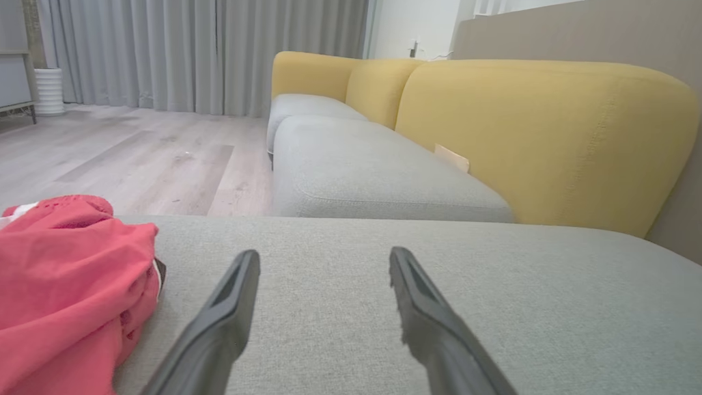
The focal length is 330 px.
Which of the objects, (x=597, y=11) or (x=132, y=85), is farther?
(x=132, y=85)

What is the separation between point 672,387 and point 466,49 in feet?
5.89

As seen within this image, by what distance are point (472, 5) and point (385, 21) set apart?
1.32 metres

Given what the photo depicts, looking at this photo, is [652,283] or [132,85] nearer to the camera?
[652,283]

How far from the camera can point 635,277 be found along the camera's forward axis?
458mm

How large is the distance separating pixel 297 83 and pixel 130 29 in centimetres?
186.4

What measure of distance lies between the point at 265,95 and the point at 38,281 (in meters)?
3.81

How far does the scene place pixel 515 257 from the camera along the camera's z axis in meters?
0.45

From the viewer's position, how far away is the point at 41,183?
1.36 m

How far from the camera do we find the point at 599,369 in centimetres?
28.5

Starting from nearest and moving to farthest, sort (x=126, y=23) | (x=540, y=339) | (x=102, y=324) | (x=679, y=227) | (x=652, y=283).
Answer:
(x=102, y=324)
(x=540, y=339)
(x=652, y=283)
(x=679, y=227)
(x=126, y=23)

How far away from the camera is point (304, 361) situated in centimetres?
24.5

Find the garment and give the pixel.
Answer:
(8, 318)

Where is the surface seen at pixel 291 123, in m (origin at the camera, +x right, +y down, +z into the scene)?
(-0.263, -0.327, 1.496)

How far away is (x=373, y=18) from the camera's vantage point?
3437mm

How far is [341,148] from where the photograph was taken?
3.368ft

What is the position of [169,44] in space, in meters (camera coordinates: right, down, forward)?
(-1.810, -1.537, 3.295)

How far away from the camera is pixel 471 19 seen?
1.78 meters
